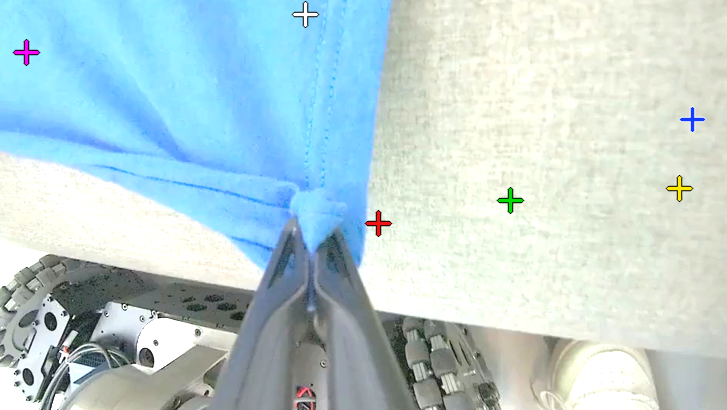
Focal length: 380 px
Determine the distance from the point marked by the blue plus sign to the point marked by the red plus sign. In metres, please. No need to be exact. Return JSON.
{"estimate_m": 0.09}
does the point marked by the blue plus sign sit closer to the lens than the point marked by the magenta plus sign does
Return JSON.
{"estimate": true}
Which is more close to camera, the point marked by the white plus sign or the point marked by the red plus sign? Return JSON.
{"estimate": "point marked by the white plus sign"}
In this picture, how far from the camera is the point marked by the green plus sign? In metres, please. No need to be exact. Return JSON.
{"estimate_m": 0.13}
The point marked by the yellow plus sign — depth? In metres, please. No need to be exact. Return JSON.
{"estimate_m": 0.11}
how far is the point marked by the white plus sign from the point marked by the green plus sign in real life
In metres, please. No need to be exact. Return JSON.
{"estimate_m": 0.09}
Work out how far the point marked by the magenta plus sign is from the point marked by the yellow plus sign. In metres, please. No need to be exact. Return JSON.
{"estimate_m": 0.24}
